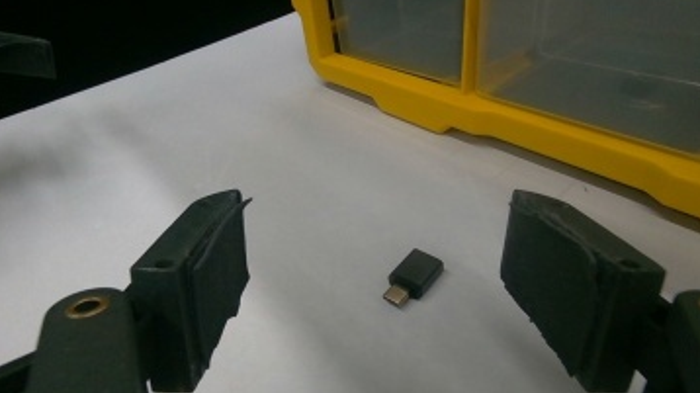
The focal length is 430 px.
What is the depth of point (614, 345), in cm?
7.5
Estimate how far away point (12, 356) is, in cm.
17.1
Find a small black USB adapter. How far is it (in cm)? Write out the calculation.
Position in the image: (415, 272)
Endpoints: (390, 301), (431, 257)
Apparent size = √((431 − 390)² + (301 − 257)²) = 60 px
Real size ≈ 2.5 cm
Depth = focal length × real size ÷ apparent size = 430 × 2.5 ÷ 60 = 17.9 cm
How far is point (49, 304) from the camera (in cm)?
19.0
